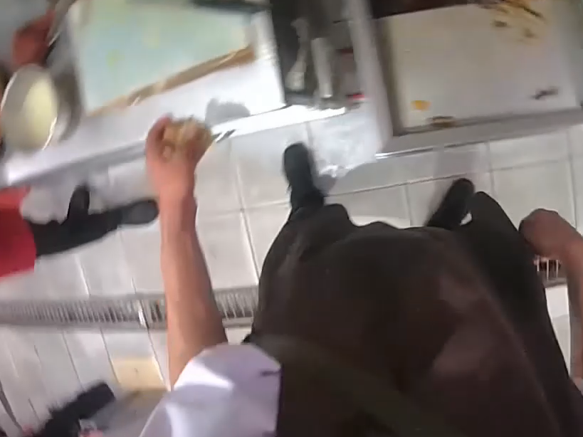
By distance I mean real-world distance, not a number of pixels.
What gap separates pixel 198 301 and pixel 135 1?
1.767 ft

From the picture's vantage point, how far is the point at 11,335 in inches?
88.13

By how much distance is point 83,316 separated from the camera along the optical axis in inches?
81.26

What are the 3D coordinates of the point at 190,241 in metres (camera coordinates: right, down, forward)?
(-0.123, 0.028, 0.523)

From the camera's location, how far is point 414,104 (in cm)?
67.9

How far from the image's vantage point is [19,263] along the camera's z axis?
4.420ft

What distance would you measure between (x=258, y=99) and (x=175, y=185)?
224 mm

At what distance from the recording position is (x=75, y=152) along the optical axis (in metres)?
0.816

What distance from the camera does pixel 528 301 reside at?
1.149 ft

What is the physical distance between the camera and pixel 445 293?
33.0cm

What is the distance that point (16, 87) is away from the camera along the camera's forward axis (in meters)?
0.761

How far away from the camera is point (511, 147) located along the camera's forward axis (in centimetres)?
133.9

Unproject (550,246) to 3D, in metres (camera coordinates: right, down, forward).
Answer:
(0.326, 0.039, 0.486)

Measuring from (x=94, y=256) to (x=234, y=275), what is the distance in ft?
2.196

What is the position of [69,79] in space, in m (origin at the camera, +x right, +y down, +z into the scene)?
(-0.442, -0.262, 0.750)
